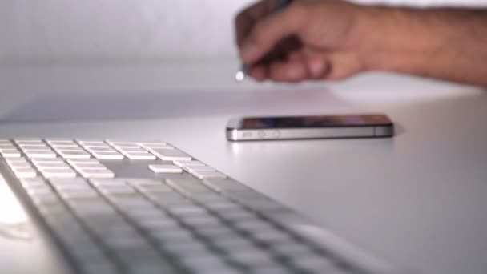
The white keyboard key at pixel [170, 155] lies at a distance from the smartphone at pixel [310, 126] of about 6.2 inches.
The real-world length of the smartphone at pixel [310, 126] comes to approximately 4.6 inches.
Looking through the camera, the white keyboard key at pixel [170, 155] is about 33.9 inches away.
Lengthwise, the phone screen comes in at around 4.2 inches.
